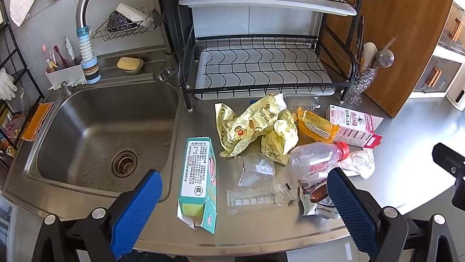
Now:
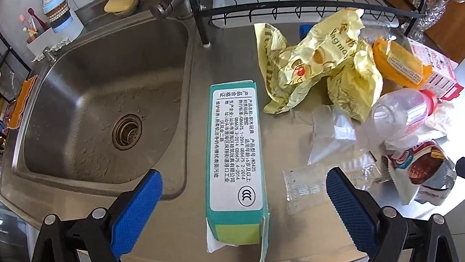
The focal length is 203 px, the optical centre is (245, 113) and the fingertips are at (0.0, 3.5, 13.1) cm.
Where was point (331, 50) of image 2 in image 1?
[259, 120]
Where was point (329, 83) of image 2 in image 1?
[262, 139]
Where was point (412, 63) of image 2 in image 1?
[323, 125]
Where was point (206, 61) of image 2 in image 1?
[189, 120]
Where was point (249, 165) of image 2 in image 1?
[201, 177]
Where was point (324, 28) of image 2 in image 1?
[256, 107]
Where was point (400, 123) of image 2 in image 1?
[303, 165]
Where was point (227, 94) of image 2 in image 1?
[195, 143]
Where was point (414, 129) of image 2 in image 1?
[318, 169]
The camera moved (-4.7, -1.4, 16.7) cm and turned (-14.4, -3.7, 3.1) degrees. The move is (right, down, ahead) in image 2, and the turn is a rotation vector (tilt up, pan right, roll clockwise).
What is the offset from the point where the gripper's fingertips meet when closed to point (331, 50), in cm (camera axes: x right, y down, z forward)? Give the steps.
Same point in image 1: (259, 120)
Lens distortion: too large to triangulate
Estimated depth ~ 20.3 cm
Right of the camera ~ 9.5 cm
Down from the camera ~ -6.9 cm
From the fingertips = (right, down, depth) - fingertips = (9.5, -6.9, 20.3) - (0.0, 3.5, 13.1) = (9.5, -10.4, 7.2) cm
If I closed now, would that point be between the fingertips? no
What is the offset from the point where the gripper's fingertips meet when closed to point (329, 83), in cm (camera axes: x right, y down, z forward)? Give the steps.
Same point in image 1: (262, 139)
Lens distortion: too large to triangulate
Estimated depth ~ 24.4 cm
Right of the camera ~ 10.8 cm
Down from the camera ~ -3.9 cm
From the fingertips = (right, down, depth) - fingertips = (10.8, -3.9, 24.4) - (0.0, 3.5, 13.1) = (10.8, -7.4, 11.3) cm
If I closed now, would that point be between the fingertips? no
